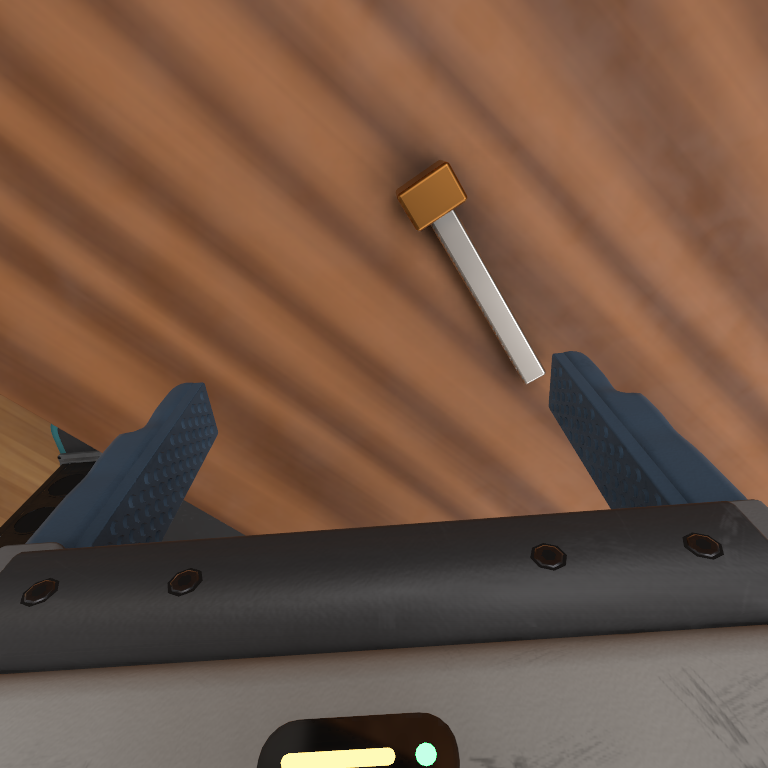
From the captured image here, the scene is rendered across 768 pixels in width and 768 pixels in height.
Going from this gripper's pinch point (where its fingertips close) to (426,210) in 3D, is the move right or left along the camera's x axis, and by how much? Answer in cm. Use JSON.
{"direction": "right", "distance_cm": 2.1}

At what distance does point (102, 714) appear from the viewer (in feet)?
0.18

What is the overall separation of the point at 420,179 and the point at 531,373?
4.91 inches

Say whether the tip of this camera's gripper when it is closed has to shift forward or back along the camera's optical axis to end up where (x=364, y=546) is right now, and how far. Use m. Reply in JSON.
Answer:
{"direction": "back", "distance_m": 0.091}

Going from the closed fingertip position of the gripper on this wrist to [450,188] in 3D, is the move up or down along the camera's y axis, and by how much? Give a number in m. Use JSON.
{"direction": "up", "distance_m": 0.093}

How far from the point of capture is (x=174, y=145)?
0.25 m

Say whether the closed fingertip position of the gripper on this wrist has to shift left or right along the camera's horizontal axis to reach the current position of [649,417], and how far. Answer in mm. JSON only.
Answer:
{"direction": "right", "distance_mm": 65}

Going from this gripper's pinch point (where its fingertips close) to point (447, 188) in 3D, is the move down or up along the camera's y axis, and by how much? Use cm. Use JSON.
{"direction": "up", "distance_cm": 9.3}

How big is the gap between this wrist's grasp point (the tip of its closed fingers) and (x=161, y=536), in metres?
0.07

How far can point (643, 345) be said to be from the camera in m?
0.29

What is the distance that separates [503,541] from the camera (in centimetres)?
7.2

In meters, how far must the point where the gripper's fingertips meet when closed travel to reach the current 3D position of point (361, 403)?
0.15

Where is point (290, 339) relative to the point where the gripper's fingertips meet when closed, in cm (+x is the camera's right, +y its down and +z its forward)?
(-5.3, -2.9, 12.7)

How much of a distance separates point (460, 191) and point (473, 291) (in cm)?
5.4

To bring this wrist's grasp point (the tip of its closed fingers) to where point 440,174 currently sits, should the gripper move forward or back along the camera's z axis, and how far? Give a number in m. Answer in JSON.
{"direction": "forward", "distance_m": 0.063}

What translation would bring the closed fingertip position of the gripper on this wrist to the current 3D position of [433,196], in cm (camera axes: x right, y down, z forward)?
(2.4, -9.0, 6.7)

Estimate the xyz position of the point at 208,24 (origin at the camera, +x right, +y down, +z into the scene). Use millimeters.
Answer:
(-79, -161, 225)

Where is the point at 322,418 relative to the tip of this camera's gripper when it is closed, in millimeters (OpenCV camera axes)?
(-37, 18, 151)

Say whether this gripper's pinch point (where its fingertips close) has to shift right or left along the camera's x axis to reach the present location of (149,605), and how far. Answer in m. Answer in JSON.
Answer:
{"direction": "left", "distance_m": 0.030}
